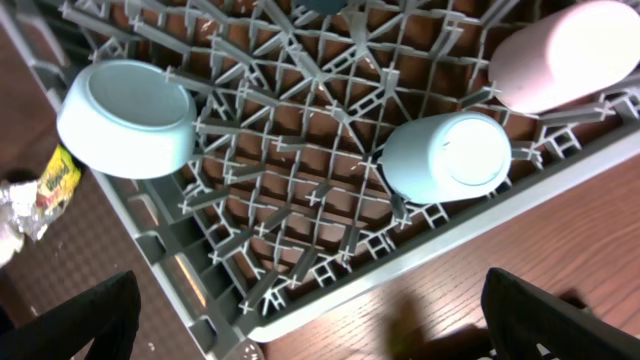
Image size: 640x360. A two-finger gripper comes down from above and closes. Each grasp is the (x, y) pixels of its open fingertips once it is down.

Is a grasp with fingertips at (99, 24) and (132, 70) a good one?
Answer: No

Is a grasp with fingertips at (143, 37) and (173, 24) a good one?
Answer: Yes

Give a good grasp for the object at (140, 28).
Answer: [[153, 51], [164, 15]]

